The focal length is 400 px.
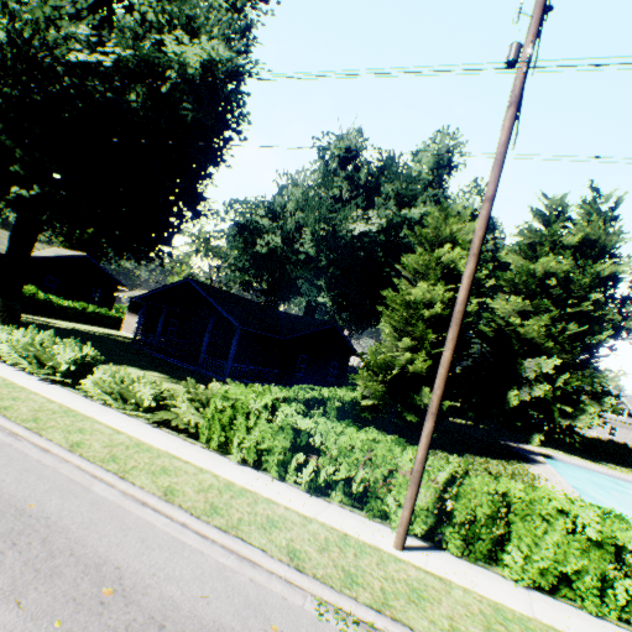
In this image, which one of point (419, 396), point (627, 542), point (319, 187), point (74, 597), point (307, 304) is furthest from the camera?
point (307, 304)

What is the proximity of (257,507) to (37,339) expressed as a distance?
11311 millimetres

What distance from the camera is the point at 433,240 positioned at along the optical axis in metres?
20.7

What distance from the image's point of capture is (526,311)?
125 feet

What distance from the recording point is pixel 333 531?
7.30 metres

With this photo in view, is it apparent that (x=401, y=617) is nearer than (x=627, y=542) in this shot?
Yes

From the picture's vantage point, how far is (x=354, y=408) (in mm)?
19945

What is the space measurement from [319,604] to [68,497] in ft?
14.4

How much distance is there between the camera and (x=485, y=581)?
22.5 ft

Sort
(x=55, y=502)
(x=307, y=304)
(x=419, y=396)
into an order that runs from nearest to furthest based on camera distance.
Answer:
(x=55, y=502), (x=419, y=396), (x=307, y=304)

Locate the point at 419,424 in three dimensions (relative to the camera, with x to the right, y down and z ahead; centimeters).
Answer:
(512, 544, 1921)

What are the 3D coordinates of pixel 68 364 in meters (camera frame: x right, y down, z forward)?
(-8.24, 1.65, 13.01)

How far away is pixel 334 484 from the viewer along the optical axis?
9582 millimetres

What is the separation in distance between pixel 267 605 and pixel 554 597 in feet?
18.3

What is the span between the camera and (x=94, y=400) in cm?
1208

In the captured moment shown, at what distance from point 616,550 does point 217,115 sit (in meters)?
20.8

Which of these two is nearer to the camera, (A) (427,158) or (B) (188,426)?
(B) (188,426)

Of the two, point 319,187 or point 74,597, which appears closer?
point 74,597

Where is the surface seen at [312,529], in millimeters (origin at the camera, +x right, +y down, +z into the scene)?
(-70, 4030, 7127)

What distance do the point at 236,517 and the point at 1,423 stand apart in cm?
591

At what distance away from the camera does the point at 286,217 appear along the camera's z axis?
4158cm

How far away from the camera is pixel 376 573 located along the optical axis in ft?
20.3

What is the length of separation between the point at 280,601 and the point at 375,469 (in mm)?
4068
